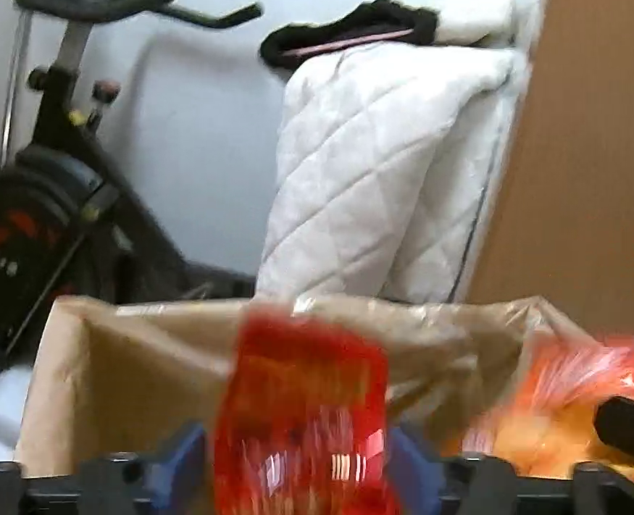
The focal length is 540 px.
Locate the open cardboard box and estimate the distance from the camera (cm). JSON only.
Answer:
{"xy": [134, 343], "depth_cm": 25.2}

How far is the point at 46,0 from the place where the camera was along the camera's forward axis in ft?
2.273

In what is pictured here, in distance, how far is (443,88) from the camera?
25.82 inches

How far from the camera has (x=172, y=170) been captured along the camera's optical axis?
1250mm

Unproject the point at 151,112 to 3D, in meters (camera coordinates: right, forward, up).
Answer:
(-0.389, 1.220, 0.351)

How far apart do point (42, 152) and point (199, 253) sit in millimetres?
453

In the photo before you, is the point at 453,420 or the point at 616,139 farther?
the point at 616,139

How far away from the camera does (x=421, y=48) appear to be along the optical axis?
717mm

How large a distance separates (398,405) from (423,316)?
57 millimetres

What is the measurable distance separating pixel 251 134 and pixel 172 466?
1125mm

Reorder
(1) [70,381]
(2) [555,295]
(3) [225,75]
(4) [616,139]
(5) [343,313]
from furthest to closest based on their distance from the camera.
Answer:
(3) [225,75] > (2) [555,295] > (4) [616,139] > (5) [343,313] > (1) [70,381]

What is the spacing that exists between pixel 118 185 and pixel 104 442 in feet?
2.746

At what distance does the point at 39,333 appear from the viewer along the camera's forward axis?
3.776ft

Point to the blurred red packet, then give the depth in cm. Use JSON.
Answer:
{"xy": [304, 452], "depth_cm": 14.7}

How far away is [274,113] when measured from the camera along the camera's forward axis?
45.17 inches

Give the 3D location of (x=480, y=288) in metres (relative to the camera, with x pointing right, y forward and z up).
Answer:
(0.177, 0.567, -0.032)

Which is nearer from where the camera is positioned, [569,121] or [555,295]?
[569,121]

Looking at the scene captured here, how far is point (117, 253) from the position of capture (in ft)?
3.404

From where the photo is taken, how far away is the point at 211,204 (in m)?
1.246
